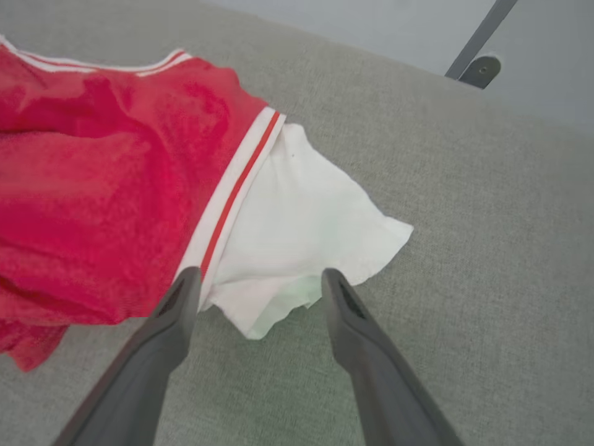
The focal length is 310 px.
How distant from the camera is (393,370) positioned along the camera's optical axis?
0.069 metres

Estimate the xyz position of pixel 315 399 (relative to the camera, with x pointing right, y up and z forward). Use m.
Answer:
(0.010, -0.093, 0.156)

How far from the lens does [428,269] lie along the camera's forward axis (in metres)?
0.199

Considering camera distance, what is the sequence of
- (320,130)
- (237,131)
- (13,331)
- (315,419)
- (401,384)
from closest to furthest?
1. (401,384)
2. (13,331)
3. (315,419)
4. (237,131)
5. (320,130)

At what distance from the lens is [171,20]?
0.867ft

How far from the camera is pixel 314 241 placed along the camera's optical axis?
7.05 inches

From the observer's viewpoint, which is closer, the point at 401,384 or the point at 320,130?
the point at 401,384

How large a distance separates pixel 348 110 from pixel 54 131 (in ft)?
0.652

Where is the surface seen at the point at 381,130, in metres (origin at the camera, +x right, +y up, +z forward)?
(0.062, 0.069, 0.243)

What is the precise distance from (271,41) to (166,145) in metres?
0.172

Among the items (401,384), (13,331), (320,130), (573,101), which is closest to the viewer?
(401,384)

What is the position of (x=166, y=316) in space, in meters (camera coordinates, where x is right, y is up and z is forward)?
(-0.036, -0.025, 0.078)

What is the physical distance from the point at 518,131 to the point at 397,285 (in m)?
0.189

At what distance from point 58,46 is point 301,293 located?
0.268 m

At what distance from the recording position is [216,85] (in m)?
0.194

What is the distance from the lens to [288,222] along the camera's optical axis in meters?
0.179

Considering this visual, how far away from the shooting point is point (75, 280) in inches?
4.78

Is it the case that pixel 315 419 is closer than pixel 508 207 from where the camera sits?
Yes

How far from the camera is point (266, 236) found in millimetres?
173

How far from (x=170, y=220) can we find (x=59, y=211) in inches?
1.95

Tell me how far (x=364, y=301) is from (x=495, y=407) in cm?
9.4

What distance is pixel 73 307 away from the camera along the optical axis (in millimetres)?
122
